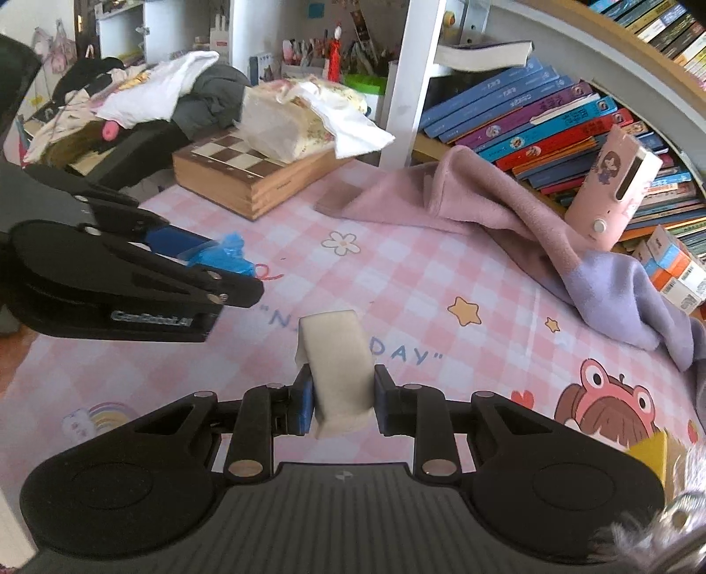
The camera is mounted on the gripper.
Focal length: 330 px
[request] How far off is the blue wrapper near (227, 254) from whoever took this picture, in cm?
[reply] 18.5 cm.
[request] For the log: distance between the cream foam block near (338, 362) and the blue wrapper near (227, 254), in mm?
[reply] 99 mm.
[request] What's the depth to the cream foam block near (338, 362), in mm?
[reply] 132 mm.
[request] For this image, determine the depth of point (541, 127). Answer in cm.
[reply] 36.1 cm.
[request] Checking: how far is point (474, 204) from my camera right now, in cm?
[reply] 32.9 cm.
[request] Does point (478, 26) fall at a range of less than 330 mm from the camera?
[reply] No.
